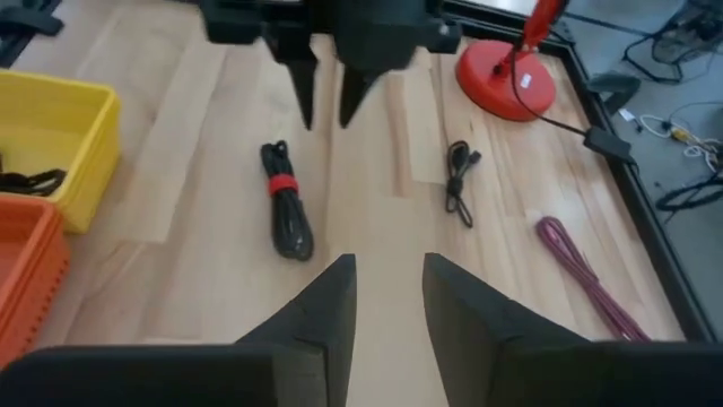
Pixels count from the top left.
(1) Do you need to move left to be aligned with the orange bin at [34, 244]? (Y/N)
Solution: Y
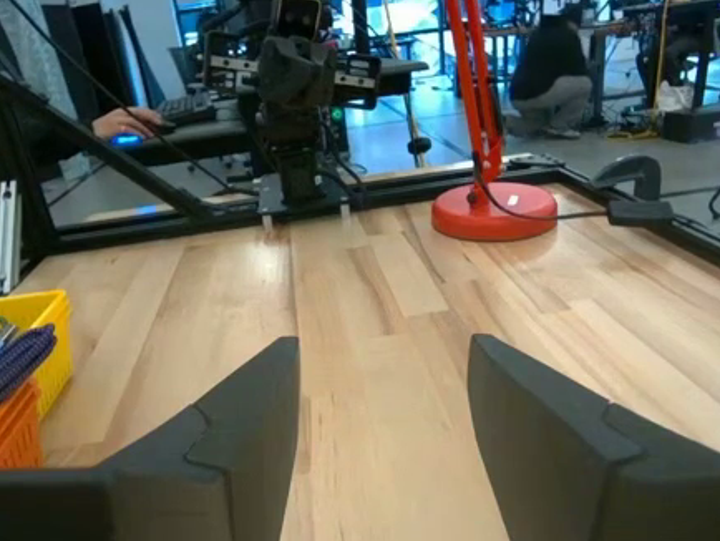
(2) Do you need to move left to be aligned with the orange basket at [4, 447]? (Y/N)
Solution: Y
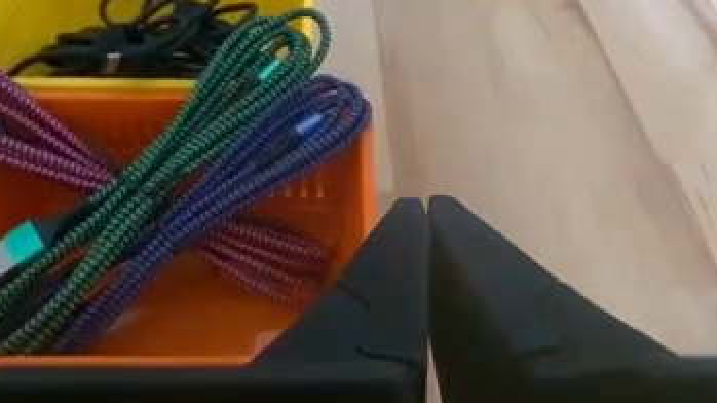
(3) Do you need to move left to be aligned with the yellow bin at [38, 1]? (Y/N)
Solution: Y
